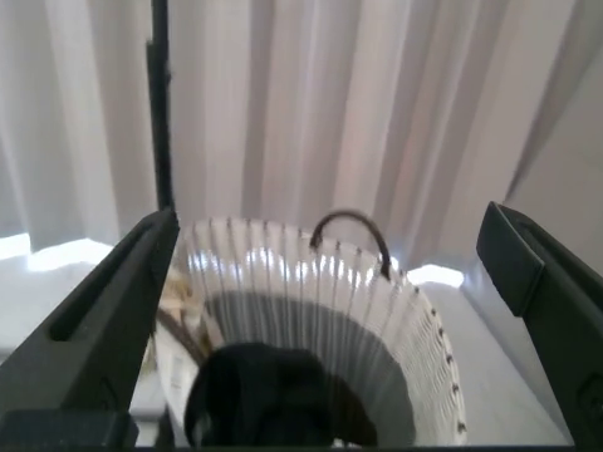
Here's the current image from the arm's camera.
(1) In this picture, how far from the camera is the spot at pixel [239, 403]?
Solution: Close to 38.2 cm.
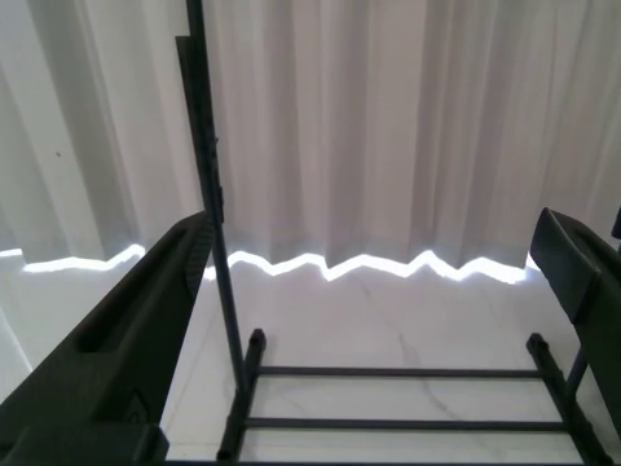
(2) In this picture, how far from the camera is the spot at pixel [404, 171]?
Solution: Close to 123.9 cm.
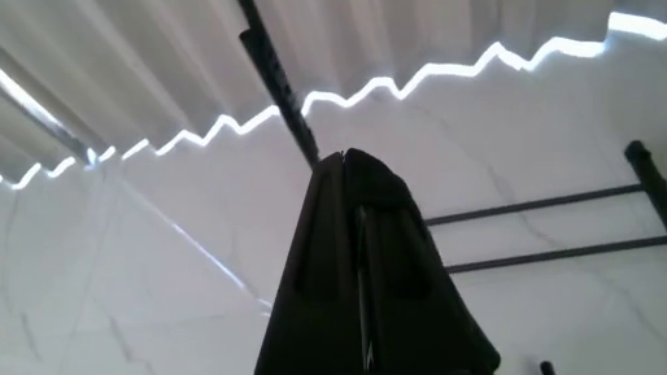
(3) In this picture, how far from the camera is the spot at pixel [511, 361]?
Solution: Close to 93.7 cm.
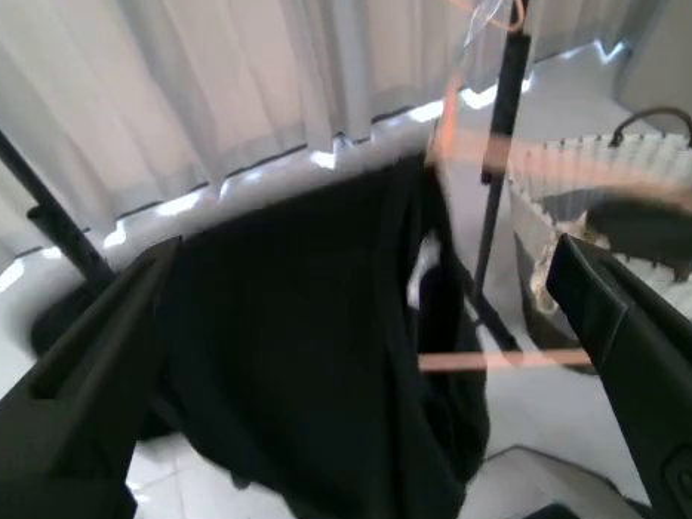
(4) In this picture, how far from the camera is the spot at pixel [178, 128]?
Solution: Close to 135.8 cm.
